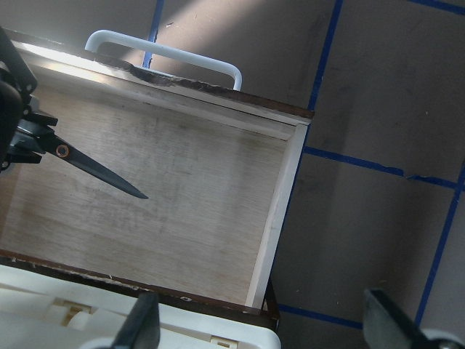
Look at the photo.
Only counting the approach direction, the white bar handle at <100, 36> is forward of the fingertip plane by 20.0 cm.
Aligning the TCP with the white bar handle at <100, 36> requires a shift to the left.
